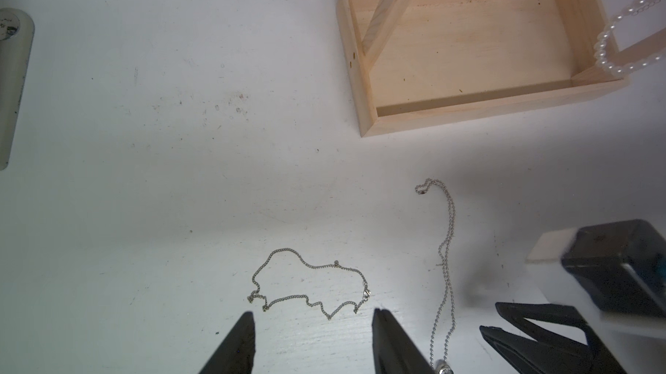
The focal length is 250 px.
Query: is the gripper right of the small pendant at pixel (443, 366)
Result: No.
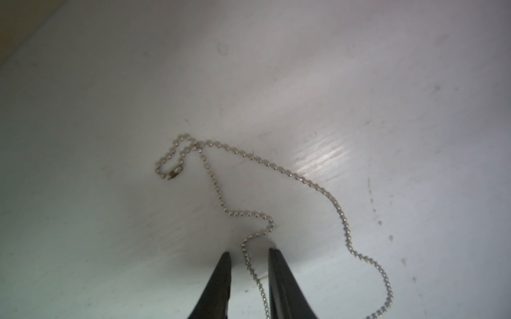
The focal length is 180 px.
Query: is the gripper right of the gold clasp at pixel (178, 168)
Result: Yes.
